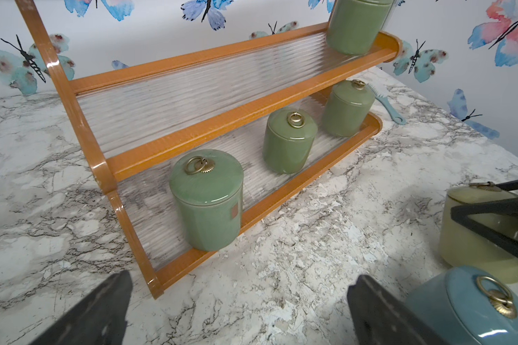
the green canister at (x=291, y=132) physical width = 7 cm
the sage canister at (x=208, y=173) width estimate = 7 cm
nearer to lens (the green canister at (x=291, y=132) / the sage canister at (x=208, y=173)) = the sage canister
